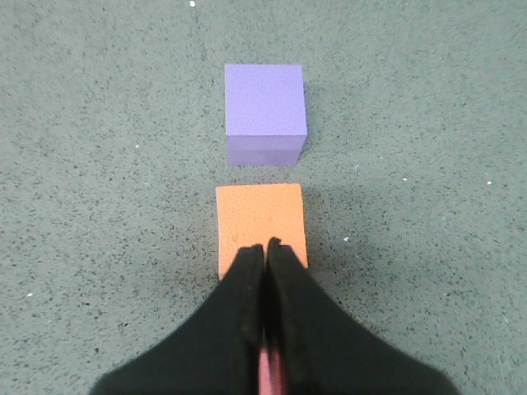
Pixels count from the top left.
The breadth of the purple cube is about 0.059 m.
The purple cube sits 0.307 m from the camera.
